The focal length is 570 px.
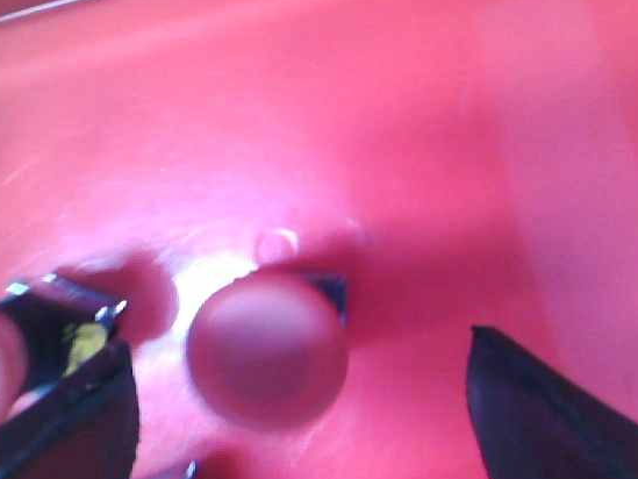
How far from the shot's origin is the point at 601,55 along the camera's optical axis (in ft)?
0.659

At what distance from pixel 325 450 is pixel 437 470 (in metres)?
0.039

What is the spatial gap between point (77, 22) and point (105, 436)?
164 mm

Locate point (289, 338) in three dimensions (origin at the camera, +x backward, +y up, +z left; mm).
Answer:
(-127, -22, 6)

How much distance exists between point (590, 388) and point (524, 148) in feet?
0.278

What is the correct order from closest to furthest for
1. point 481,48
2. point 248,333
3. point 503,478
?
point 503,478 → point 248,333 → point 481,48

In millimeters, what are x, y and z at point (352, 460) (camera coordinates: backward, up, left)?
(-205, -78, -12)

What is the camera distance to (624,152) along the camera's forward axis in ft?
0.658

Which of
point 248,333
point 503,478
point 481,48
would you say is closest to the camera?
point 503,478

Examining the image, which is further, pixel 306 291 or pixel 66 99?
pixel 66 99

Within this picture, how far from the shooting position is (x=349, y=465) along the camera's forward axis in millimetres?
205

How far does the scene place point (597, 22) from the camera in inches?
7.90

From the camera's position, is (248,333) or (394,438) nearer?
(248,333)

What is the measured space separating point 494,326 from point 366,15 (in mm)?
118

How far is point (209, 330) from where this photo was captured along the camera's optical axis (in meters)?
0.128

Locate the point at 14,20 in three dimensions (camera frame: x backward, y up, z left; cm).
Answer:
(-20.5, 8.0, 11.2)

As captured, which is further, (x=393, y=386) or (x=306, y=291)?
(x=393, y=386)

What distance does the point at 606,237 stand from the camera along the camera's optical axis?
20.1 cm

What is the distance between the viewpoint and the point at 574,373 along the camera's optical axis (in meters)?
0.202

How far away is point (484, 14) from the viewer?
20.2cm

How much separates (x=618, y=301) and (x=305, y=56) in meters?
0.137

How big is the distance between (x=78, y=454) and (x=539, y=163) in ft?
0.562

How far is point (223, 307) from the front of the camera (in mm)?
129
